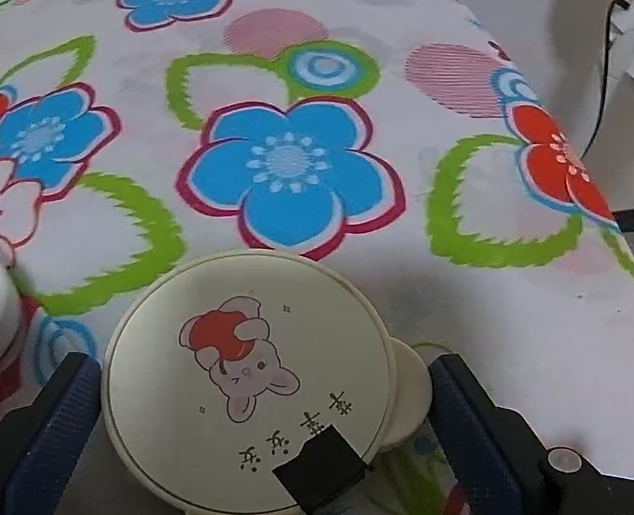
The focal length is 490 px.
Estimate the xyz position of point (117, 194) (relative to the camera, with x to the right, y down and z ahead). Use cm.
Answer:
(-7.2, -2.3, 16.6)

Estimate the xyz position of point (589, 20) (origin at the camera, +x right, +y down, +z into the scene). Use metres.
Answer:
(0.408, -0.334, 0.564)

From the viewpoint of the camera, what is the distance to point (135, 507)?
4.18 inches

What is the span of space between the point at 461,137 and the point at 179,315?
132 millimetres

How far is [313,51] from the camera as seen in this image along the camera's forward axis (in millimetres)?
222

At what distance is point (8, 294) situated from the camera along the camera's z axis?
0.410 feet

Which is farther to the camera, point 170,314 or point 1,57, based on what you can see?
point 1,57

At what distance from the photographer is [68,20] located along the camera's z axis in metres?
0.252

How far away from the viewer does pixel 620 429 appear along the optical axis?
4.72 inches

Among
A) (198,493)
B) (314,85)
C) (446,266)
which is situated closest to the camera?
(198,493)

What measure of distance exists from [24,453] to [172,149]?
135mm

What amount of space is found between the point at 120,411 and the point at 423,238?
0.107 m

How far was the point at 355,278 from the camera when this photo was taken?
14.9 cm

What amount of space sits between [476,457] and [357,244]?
0.275ft

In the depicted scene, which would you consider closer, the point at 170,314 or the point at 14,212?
the point at 170,314

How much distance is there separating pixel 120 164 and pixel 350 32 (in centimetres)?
13.8

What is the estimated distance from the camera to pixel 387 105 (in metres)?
0.199

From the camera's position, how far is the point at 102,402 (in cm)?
10.8

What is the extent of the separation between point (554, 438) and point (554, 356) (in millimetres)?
26

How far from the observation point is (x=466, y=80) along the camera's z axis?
21.3 centimetres

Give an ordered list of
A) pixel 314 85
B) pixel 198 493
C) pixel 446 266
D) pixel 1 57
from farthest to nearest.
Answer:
pixel 1 57
pixel 314 85
pixel 446 266
pixel 198 493

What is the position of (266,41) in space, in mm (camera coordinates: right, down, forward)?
(-24, -109, 227)
